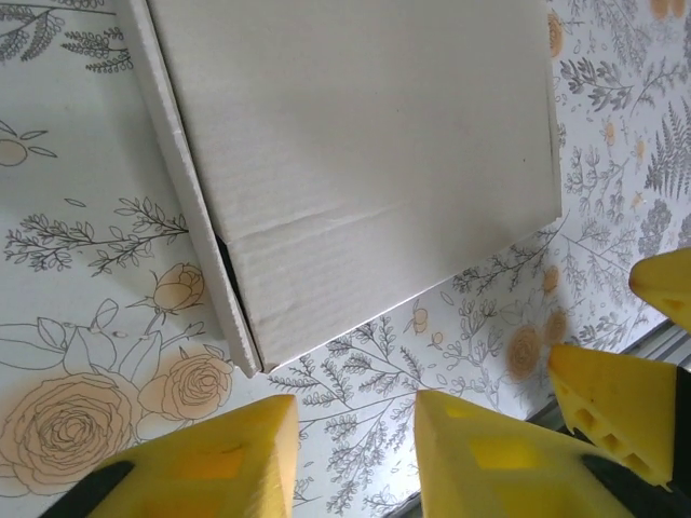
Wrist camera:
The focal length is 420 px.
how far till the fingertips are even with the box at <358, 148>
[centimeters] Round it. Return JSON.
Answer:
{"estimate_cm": 9}
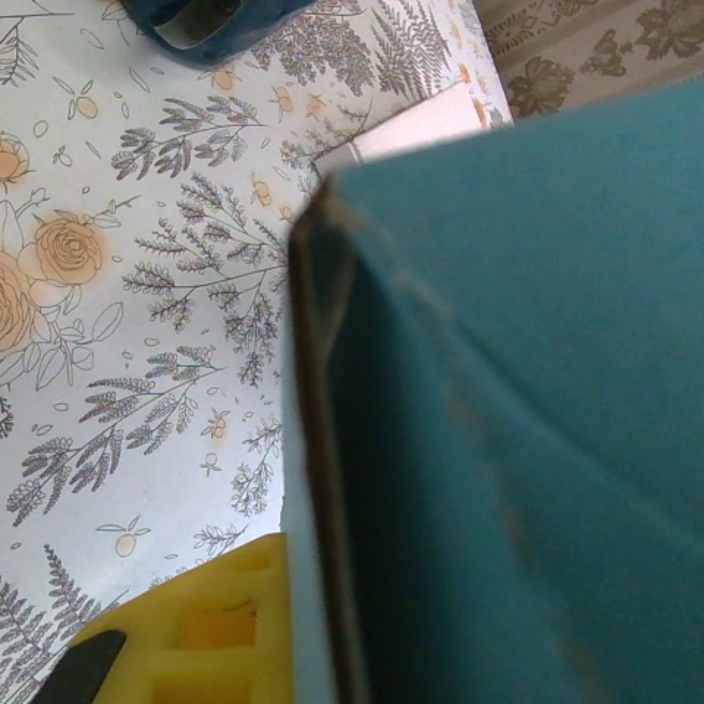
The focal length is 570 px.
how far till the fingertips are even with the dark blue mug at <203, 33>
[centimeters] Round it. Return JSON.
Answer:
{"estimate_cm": 18}
